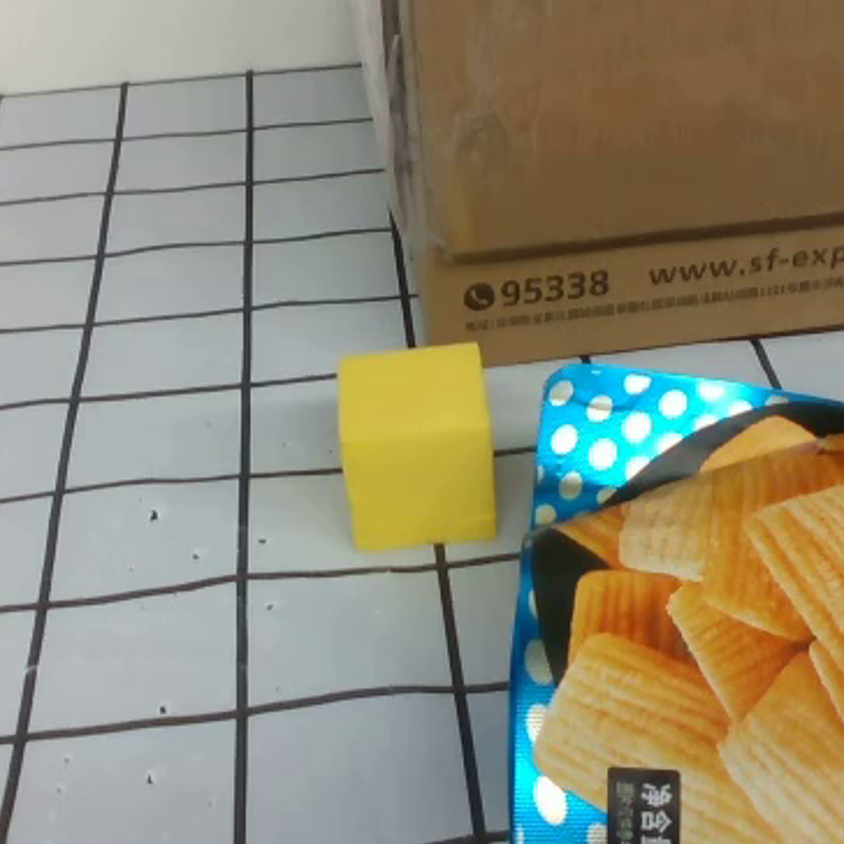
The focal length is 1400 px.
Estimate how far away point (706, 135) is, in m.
0.352
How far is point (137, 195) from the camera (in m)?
0.490
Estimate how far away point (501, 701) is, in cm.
30.7
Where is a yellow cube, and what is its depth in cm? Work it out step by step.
Position in the image: (413, 409)
Edge pixels: (407, 352), (425, 541)
Apparent size = sqrt((425 - 407)^2 + (541 - 352)^2) = 190 px
Physical size: about 4.7 cm
Depth = focal length * physical size / apparent size = 1400 * 4.7 / 190 = 34.6 cm
